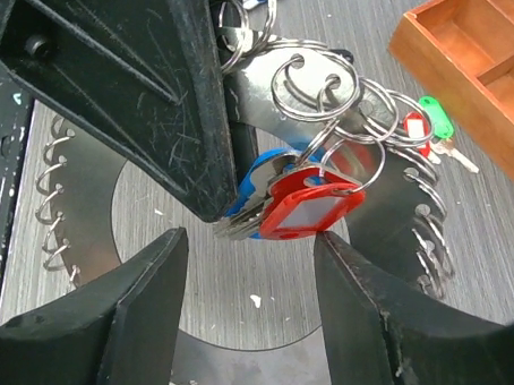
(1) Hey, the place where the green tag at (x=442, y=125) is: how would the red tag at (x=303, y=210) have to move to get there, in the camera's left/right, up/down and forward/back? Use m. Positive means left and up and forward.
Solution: -0.161, +0.064, +0.291
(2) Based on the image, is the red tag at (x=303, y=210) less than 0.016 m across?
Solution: no
